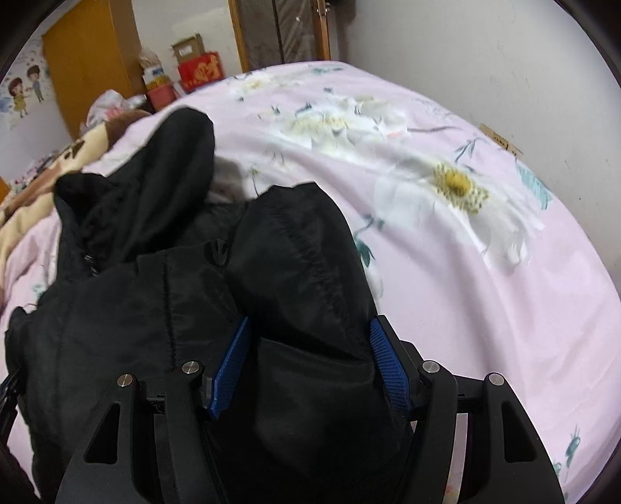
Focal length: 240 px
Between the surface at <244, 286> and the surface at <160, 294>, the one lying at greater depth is the surface at <160, 294>.
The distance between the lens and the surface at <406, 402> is 6.3 centimetres.
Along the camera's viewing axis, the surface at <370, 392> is 9.1 centimetres out.
